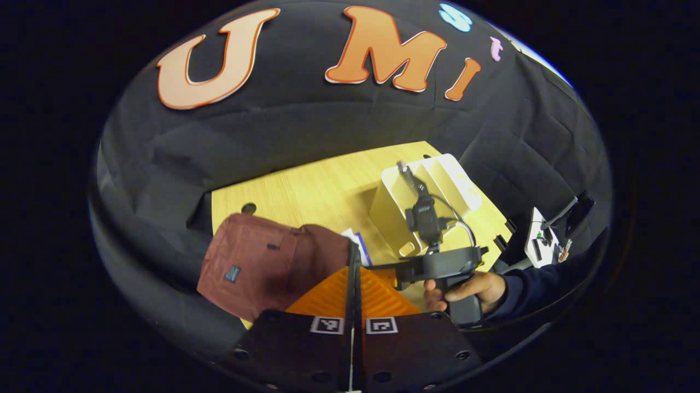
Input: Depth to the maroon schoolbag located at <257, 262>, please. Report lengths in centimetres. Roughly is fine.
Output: 30 cm
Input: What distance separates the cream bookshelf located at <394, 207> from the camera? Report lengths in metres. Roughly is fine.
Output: 0.40 m
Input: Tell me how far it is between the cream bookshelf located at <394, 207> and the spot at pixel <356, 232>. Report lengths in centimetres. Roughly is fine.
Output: 17 cm
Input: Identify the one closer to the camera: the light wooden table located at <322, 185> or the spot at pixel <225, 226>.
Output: the spot at pixel <225, 226>
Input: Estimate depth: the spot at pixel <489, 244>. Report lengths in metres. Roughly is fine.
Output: 0.51 m
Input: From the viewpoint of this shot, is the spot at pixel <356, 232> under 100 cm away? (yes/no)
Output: yes
